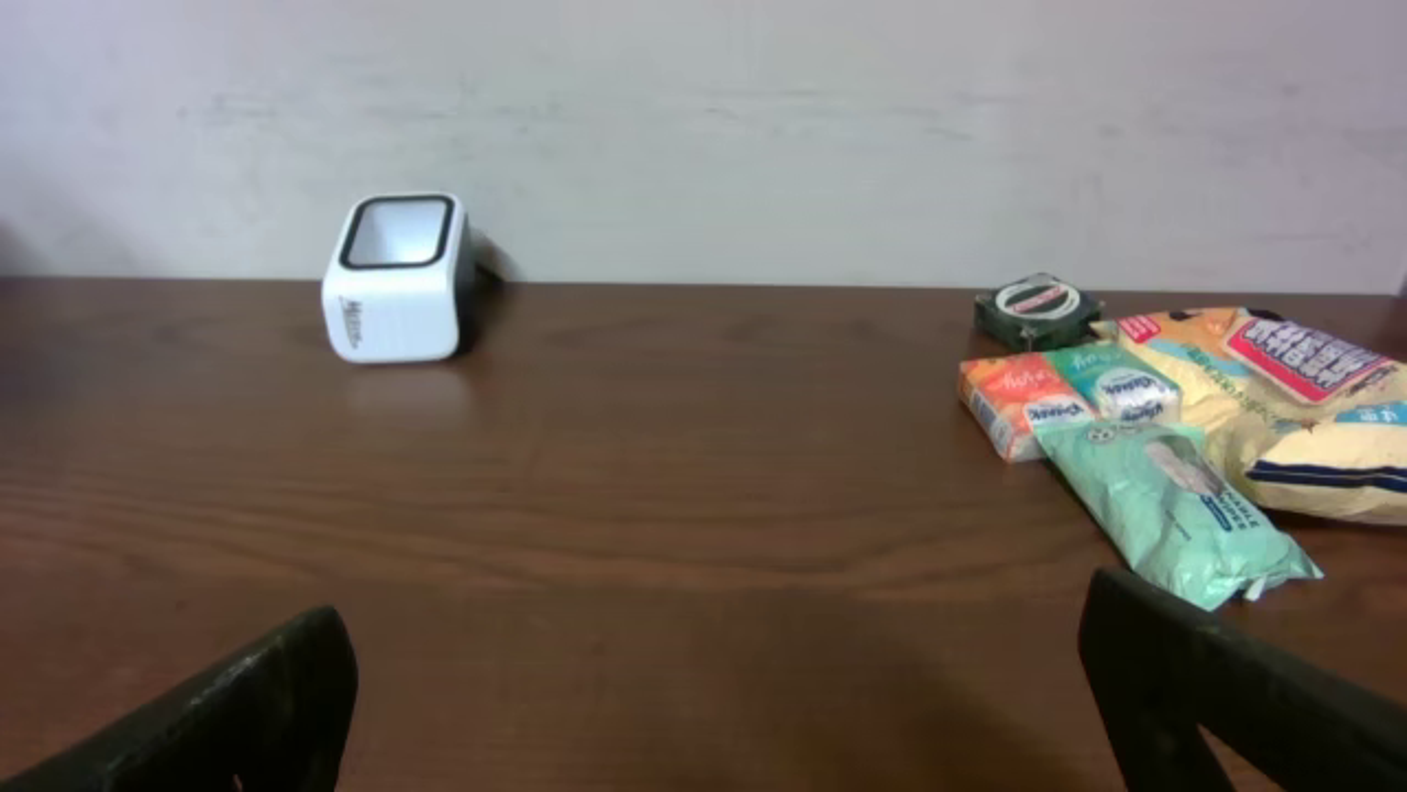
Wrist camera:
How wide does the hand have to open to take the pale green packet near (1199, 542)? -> About 5.7 centimeters
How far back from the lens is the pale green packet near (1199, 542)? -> About 30.0 centimeters
